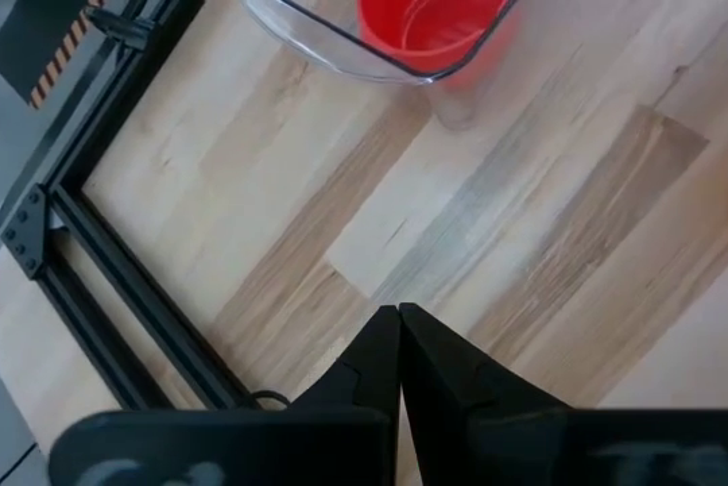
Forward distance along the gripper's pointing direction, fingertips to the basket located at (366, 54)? 10.8 centimeters.
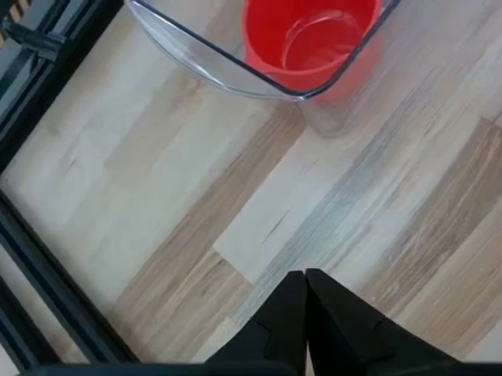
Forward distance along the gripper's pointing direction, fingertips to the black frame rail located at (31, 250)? 20.4 centimeters.
